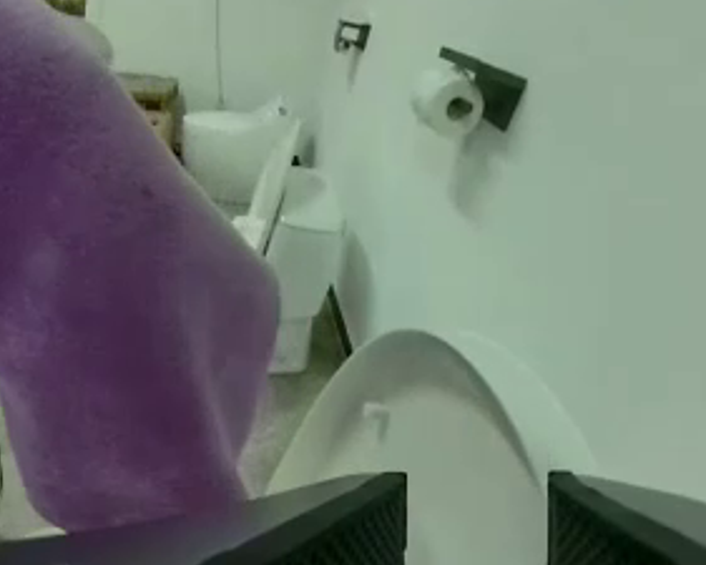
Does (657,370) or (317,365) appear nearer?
(657,370)

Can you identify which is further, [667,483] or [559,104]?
[559,104]

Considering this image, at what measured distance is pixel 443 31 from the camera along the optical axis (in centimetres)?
79.0

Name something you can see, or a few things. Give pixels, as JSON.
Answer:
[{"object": "lid", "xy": [415, 498]}, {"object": "cloth", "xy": [89, 272]}]

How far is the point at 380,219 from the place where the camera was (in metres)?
1.124

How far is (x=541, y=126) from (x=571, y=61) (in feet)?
0.338

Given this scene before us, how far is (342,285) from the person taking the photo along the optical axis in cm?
150.9

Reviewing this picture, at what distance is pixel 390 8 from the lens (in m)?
1.170

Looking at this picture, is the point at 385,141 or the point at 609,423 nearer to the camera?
the point at 609,423

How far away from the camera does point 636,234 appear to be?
0.329 meters

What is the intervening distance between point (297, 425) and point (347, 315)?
1.436 feet

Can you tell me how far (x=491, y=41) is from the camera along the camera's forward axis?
1.975 ft

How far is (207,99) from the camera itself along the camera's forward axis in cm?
249.4

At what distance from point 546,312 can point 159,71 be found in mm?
2853

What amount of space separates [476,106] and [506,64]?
0.331ft

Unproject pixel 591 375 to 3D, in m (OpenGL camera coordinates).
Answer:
(0.281, -0.115, -0.386)

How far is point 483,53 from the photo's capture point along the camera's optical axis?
628 mm

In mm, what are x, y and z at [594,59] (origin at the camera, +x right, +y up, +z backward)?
(290, 298, -380)
